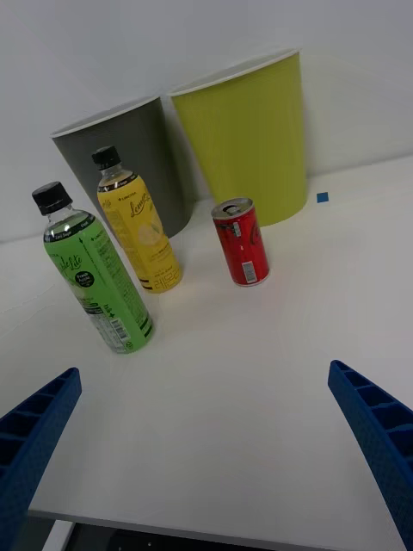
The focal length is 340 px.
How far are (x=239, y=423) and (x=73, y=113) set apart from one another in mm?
673

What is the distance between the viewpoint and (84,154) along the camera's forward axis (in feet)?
1.723

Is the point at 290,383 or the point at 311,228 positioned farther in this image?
the point at 311,228

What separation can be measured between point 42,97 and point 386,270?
0.704 meters

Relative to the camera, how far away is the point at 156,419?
0.323m

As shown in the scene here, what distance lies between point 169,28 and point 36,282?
516mm

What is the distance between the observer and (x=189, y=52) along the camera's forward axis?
582 millimetres

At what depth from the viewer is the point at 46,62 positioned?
631 mm

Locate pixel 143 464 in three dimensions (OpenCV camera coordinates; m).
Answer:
(-0.054, 0.163, 0.290)

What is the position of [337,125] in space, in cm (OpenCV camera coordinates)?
(24.2, -27.7, 61.3)

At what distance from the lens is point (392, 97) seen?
571mm

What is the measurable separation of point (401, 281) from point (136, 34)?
58.1 cm

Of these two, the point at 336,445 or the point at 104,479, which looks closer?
the point at 336,445

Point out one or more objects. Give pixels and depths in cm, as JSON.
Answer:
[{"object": "can", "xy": [242, 242], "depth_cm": 40.6}, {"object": "table", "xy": [257, 412], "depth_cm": 29.8}]

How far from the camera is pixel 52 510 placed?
11.06 inches

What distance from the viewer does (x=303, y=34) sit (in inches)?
21.22

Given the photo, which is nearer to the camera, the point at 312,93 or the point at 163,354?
the point at 163,354

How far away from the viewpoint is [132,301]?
38.8 centimetres
